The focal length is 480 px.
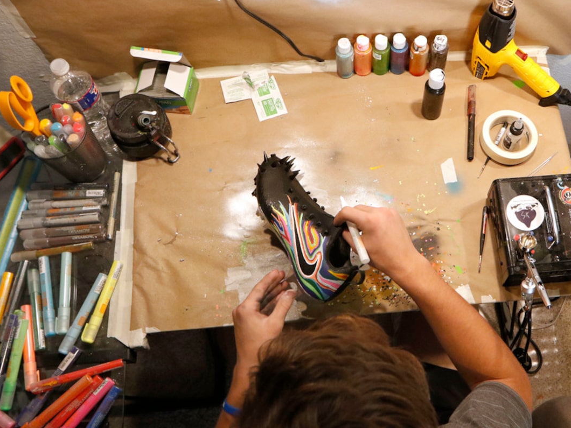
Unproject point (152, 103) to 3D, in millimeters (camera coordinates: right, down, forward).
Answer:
(-285, -238, 1027)

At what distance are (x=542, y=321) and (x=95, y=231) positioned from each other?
4.33ft

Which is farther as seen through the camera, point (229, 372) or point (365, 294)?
point (229, 372)

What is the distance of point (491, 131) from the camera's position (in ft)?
3.34

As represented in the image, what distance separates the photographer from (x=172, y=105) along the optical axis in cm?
109

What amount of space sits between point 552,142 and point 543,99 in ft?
0.32

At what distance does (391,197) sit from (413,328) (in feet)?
1.05

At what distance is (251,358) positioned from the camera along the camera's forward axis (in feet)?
2.69

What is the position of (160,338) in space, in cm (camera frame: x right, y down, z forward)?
(-41, 41, 156)

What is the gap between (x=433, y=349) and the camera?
105 centimetres

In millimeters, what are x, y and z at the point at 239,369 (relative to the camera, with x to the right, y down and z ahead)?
(-81, 273, 828)

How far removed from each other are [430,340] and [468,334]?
27 centimetres

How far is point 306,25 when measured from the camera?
104 cm

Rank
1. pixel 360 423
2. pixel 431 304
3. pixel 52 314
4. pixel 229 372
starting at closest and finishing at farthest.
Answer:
pixel 360 423, pixel 431 304, pixel 52 314, pixel 229 372

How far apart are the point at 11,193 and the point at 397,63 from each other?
91cm

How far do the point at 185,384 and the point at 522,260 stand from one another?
3.58ft

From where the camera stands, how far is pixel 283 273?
92 cm

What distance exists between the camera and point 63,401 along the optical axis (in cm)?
92

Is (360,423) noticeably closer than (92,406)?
Yes

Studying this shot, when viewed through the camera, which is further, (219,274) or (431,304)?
(219,274)

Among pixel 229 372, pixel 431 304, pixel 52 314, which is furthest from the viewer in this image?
pixel 229 372

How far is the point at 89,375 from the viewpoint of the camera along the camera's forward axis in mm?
922

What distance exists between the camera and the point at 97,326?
95 centimetres
